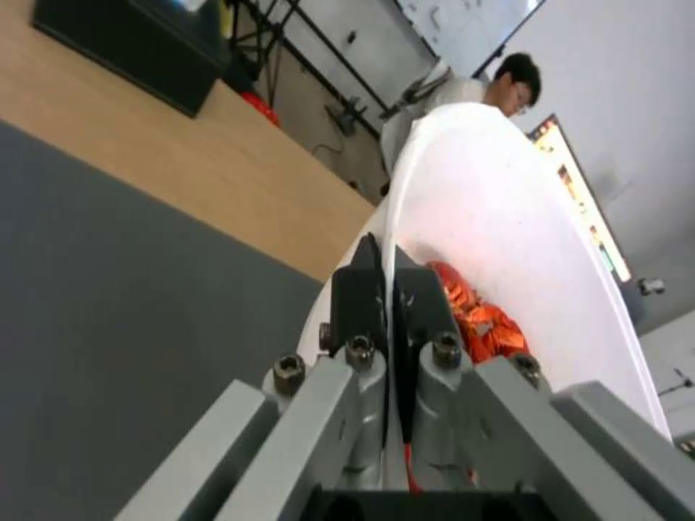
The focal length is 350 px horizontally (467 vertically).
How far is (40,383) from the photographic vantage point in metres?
0.294

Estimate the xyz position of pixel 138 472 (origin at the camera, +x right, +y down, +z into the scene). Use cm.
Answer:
(-18.7, 14.2, 31.9)

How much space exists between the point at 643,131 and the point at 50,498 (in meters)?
4.676

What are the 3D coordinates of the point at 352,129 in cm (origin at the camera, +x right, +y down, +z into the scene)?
(7.1, -94.5, 332.5)

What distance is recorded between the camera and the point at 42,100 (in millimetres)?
392

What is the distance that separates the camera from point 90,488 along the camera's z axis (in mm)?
291

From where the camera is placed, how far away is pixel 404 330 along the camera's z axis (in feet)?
0.345

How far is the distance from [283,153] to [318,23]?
257.1 cm

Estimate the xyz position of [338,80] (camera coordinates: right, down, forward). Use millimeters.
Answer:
(-56, -1258, 3229)

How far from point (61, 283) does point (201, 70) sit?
282mm

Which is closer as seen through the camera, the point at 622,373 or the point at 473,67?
the point at 622,373

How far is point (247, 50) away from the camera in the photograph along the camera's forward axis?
222.4cm

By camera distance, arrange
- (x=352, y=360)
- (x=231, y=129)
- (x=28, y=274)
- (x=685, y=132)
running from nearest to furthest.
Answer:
1. (x=352, y=360)
2. (x=28, y=274)
3. (x=231, y=129)
4. (x=685, y=132)

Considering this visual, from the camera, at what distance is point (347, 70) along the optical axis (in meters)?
3.174

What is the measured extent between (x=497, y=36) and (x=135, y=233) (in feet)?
11.559

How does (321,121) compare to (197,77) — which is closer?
(197,77)

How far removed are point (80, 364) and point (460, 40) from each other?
3488 millimetres

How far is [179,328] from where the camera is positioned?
40.1 cm

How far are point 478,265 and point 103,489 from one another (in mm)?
330

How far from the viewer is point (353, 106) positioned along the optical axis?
337.3cm

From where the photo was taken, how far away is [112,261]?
377 mm

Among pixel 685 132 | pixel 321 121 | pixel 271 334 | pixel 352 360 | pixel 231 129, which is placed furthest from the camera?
pixel 685 132

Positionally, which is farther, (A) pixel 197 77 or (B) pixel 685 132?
(B) pixel 685 132
